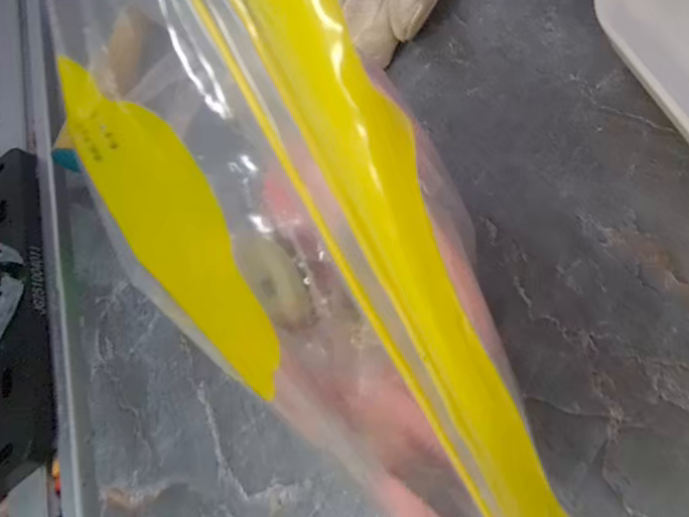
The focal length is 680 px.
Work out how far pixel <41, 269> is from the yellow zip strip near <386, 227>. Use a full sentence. The distance separating pixel <41, 269> and the yellow zip strip near <386, 227> is roughly 377 mm.
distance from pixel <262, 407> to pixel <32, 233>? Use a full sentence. The distance of pixel <262, 407> from pixel <32, 233> is about 210 mm.
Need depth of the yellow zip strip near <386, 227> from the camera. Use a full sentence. Seen from the camera, the yellow zip strip near <386, 227> lies at a depth of 97 mm.
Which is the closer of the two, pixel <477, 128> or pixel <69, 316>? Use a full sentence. Weighing pixel <477, 128> against pixel <69, 316> for camera distance, the nearer is pixel <477, 128>.
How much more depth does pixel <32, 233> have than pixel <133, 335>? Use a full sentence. Pixel <32, 233> sits deeper in the scene than pixel <133, 335>, by 77 mm.
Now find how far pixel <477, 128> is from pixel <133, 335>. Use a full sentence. The real-world distance between pixel <133, 335> and pixel <477, 128> is approximately 194 mm.
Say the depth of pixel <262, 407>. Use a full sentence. The image puts pixel <262, 407> at a depth of 309 mm.
